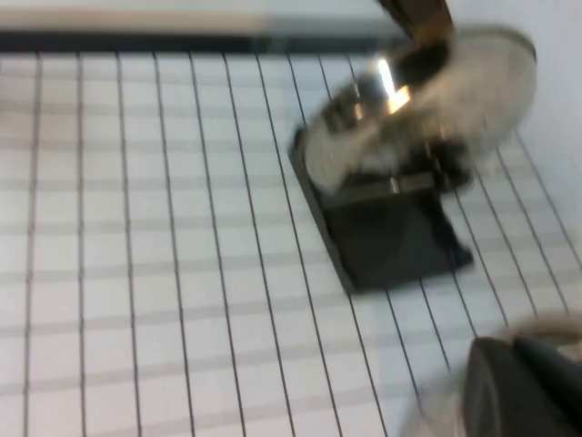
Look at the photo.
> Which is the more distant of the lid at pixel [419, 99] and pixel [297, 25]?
My answer is pixel [297, 25].
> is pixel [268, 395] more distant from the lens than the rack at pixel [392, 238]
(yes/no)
No
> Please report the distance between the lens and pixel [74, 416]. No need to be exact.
Roughly 43 cm.
